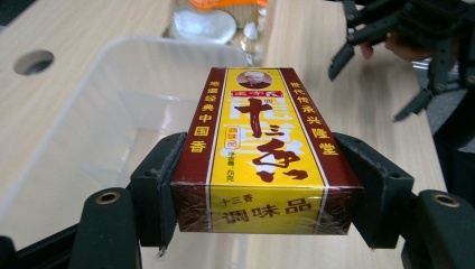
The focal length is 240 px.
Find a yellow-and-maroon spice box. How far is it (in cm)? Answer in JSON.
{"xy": [264, 182], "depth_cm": 7.5}
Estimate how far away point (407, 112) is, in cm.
23.3
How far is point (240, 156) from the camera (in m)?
0.084
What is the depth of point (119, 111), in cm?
23.9
